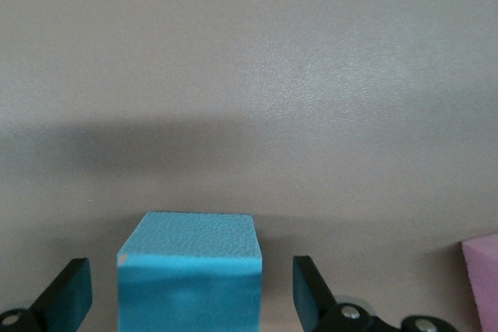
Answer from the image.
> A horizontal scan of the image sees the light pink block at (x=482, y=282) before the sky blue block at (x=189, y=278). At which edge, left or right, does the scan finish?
left
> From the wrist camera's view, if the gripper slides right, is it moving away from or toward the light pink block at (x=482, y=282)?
toward
